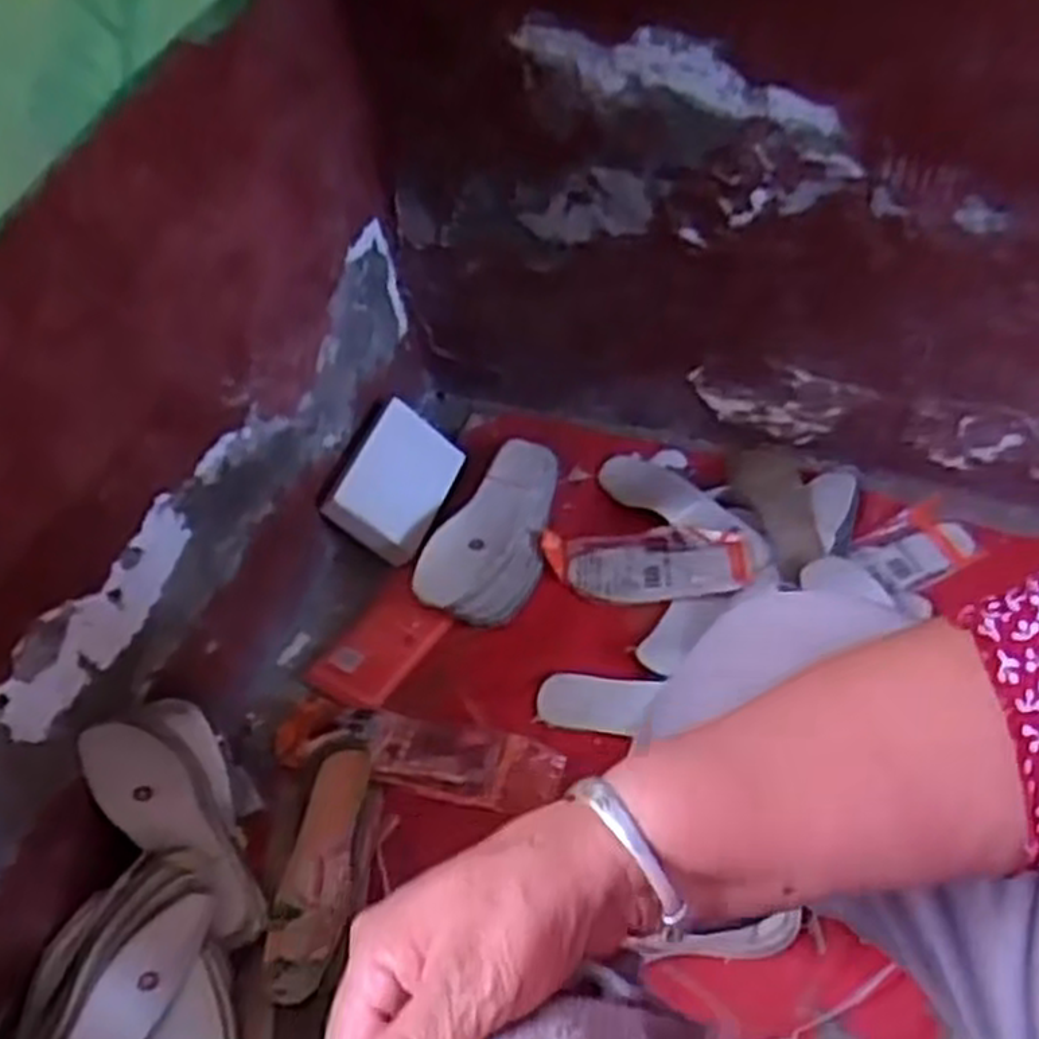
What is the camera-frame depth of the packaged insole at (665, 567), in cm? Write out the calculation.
Opposite edges: (546, 565), (763, 562)
Physical size across the line of sight: about 22.3 cm
Size in pixels = sqrt((763 - 546)^2 + (565 - 562)^2) = 217 px
Focal length: about 1050 px
Distance = focal length * physical size / size in pixels = 1050 * 22.3 / 217 = 107.9 cm
